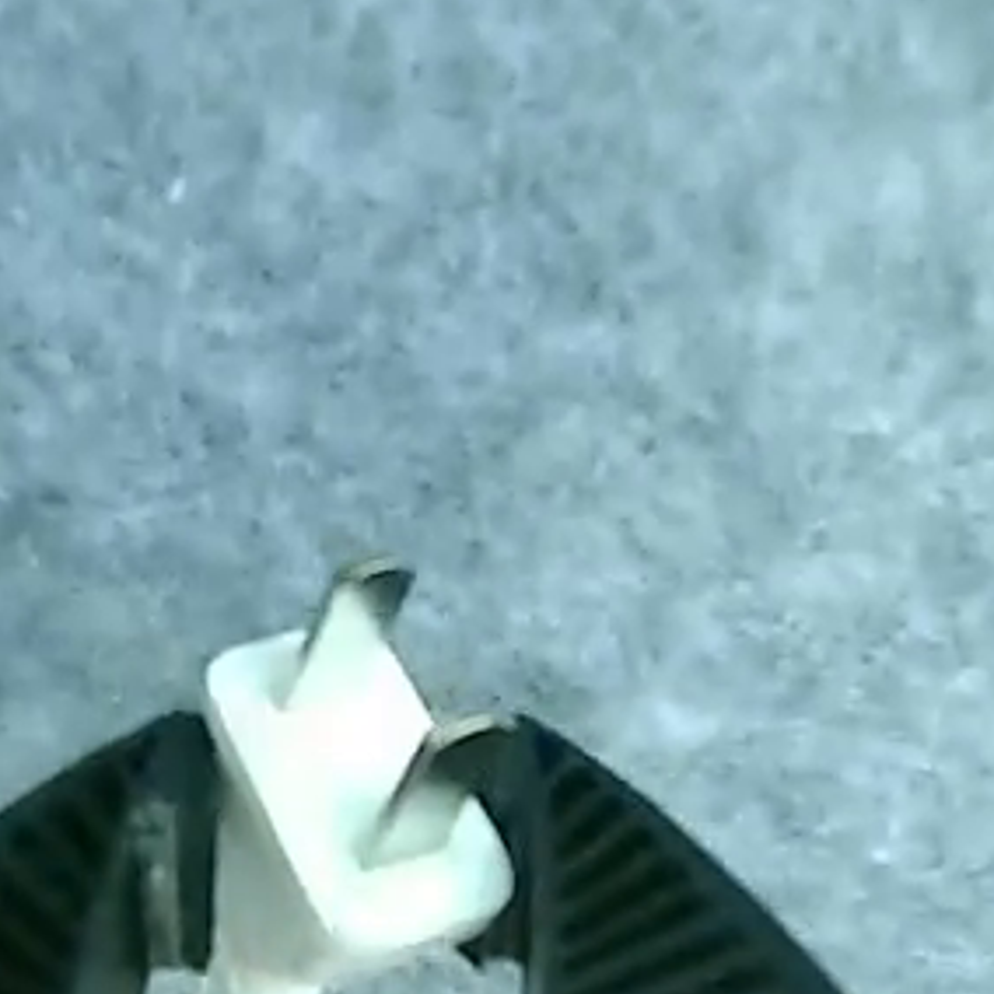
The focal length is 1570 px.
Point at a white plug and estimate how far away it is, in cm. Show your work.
Pixel: (358, 866)
Edge pixels: (250, 645), (366, 972)
Span in the image = sqrt((366 - 250)**2 + (972 - 645)**2) = 347 px
Physical span ~ 2.4 cm
Depth = focal length * physical span / span in the image = 1570 * 2.4 / 347 = 10.9 cm
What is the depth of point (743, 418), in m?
0.13
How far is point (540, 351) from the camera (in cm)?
12.7
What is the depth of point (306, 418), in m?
0.13
